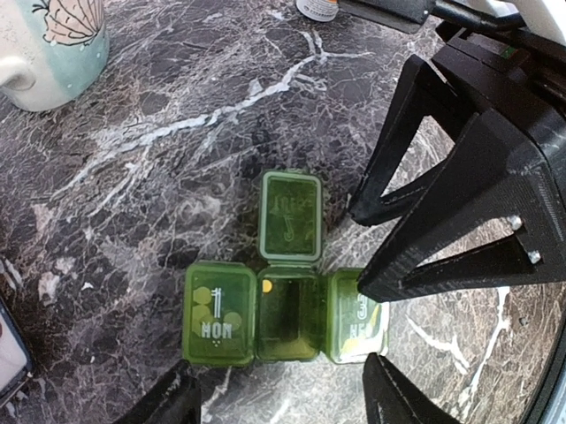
In the real scene, the spot at (346, 255) and the spot at (395, 167) are separated by 2.2 inches, point to point.
As far as I can tell, the spot at (108, 374) is 4.5 inches from the camera.
The depth of the spot at (127, 139) is 5.6 inches.
